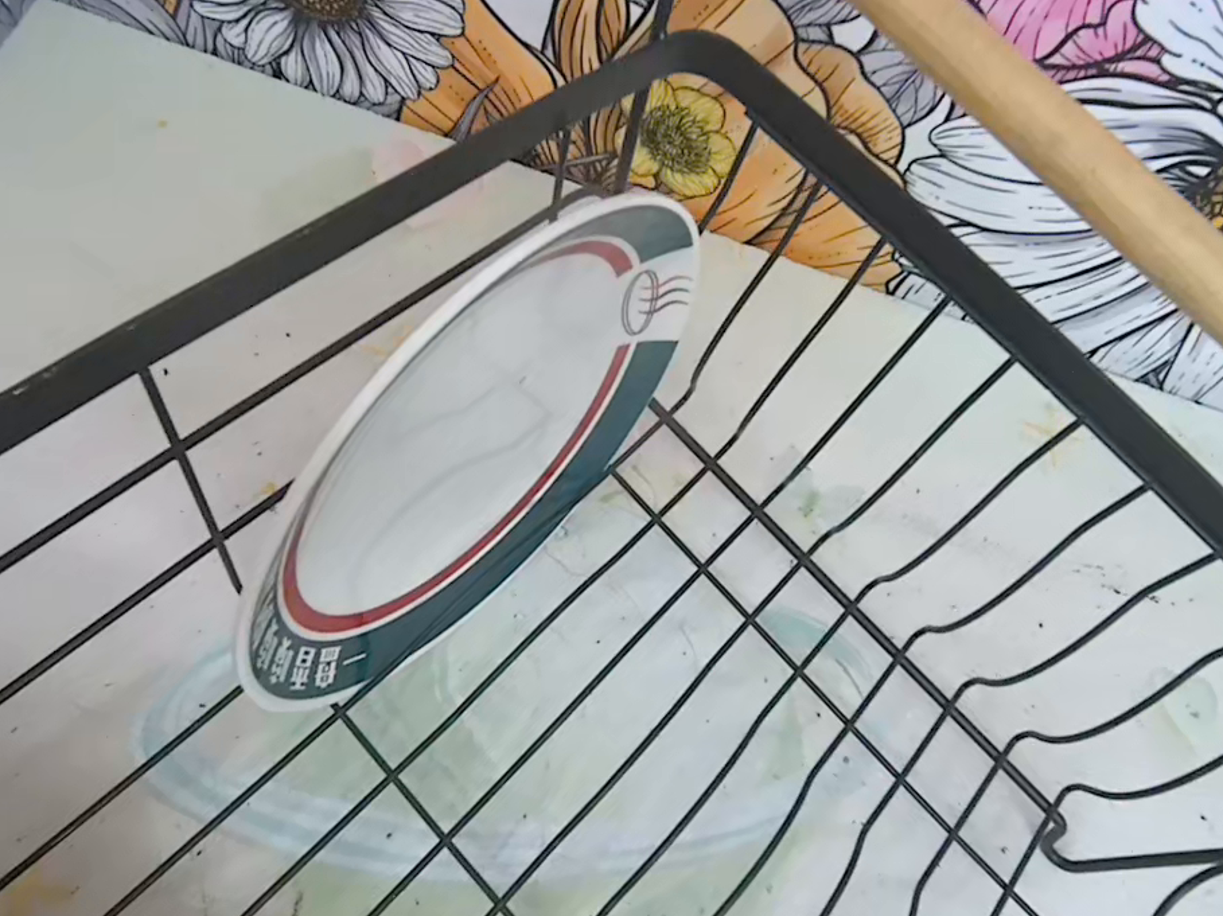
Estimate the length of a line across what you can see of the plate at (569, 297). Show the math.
Actual size ≈ 17.1 cm
Edge pixels: (244, 684), (688, 214)
Size in pixels = sqrt((688 - 244)^2 + (684 - 214)^2) = 647 px
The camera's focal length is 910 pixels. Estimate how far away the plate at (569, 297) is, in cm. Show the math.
Depth = focal length * actual size / size in pixels = 910 * 17.1 / 647 = 24.1 cm
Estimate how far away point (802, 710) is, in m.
0.364
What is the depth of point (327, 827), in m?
0.304
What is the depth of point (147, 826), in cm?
29.3
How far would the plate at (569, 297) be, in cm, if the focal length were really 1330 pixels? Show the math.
Depth = focal length * actual size / size in pixels = 1330 * 17.1 / 647 = 35.2 cm
